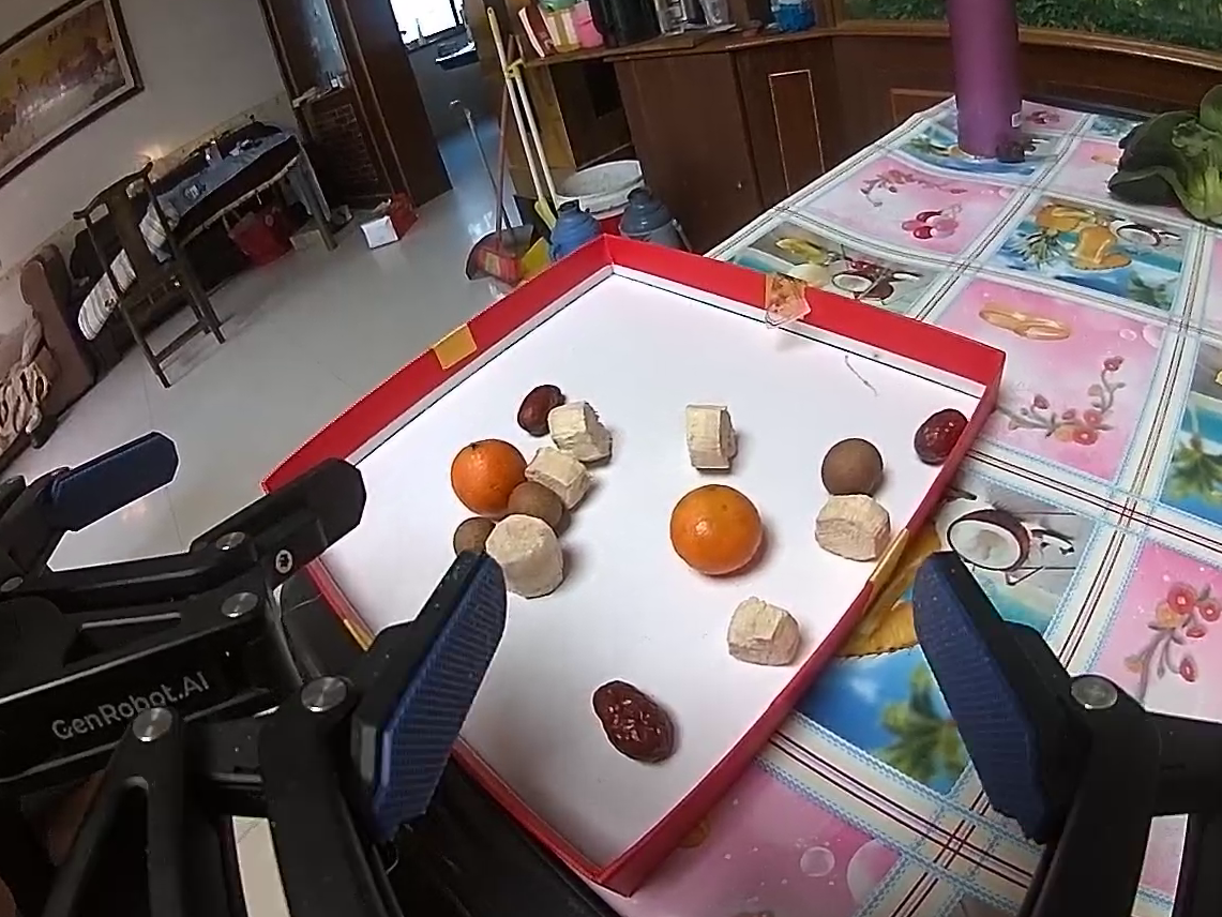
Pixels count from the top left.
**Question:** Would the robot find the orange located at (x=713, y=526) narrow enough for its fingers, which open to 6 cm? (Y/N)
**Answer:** Y.

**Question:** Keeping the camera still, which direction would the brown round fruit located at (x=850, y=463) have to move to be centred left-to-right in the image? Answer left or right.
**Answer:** Left.

